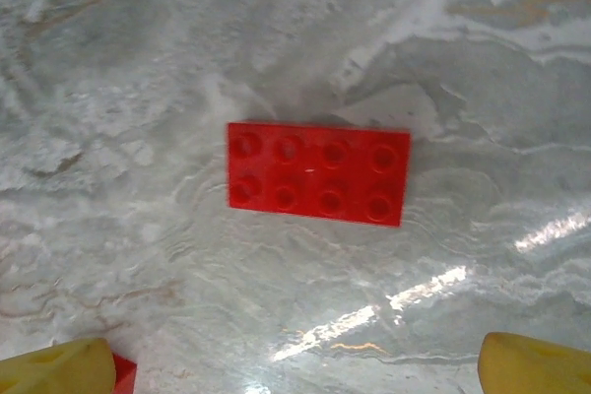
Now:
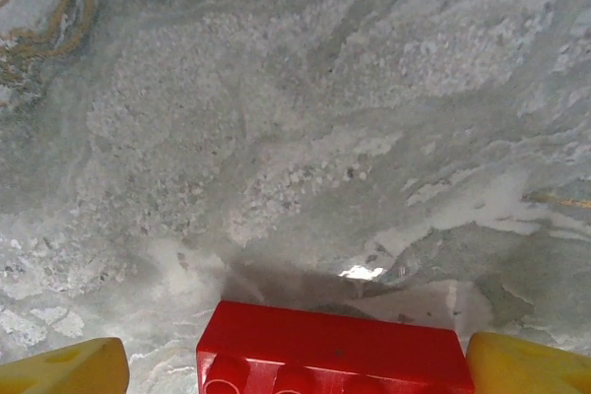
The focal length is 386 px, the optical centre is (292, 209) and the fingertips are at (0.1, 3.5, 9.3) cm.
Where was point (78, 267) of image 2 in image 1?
[154, 104]
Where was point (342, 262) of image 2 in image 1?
[327, 77]
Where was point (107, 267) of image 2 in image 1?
[173, 101]
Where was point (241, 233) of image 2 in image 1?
[261, 63]
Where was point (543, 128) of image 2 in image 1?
out of view
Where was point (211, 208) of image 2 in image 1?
[242, 45]
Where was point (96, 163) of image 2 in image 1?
[172, 20]
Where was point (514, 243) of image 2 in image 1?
[444, 49]
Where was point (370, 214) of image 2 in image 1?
[344, 37]
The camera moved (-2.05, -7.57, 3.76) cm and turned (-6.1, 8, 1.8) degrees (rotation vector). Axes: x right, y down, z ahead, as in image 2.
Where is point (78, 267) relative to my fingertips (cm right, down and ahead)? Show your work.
In image 1: (154, 104)
Lens distortion: small
Corrected for the turn = (154, 104) rotated by (6.1, -8, -1.8) degrees = (79, 56)
Disparity in y = 56 - 267 = -211 px
Pixels from centre = 56 - 209 = -153 px
Depth = (focal length × move down - pixels from centre × move ahead) / disparity = (386 × (-7.57) - (-153) × 3.76) / (-211) = (-2922.02 - (-575.28)) / (-211) = -2346.74 / (-211) = 11.1 cm
Right of the camera = (x - centre x) × depth / focal length = (78 - 292) × 11.1 / 386 = -6.2 cm
Down from the camera = (y - centre y) × depth / focal length = (267 - 209) × 11.1 / 386 = 1.7 cm
Offset = (right, down, depth) - fingertips = (-6.2, 1.7, 11.1) - (0.1, 3.5, 9.3) = (-6.3, -1.8, 1.8) cm
If I closed now, would that point be between the fingertips? no
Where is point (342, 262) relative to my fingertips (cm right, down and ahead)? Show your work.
In image 1: (327, 77)
Lens distortion: small
Corrected for the turn = (327, 77) rotated by (6.1, -8, -1.8) degrees = (268, 29)
Disparity in y = 29 - 262 = -233 px
Pixels from centre = 29 - 209 = -180 px
Depth = (focal length × move down - pixels from centre × move ahead) / disparity = (386 × (-7.57) - (-180) × 3.76) / (-233) = (-2922.02 - (-676.8)) / (-233) = -2245.22 / (-233) = 9.6 cm
Right of the camera = (x - centre x) × depth / focal length = (342 - 292) × 9.6 / 386 = 1.2 cm
Down from the camera = (y - centre y) × depth / focal length = (262 - 209) × 9.6 / 386 = 1.3 cm
Offset = (right, down, depth) - fingertips = (1.2, 1.3, 9.6) - (0.1, 3.5, 9.3) = (1.1, -2.2, 0.3) cm
If I closed now, would that point be between the fingertips? no
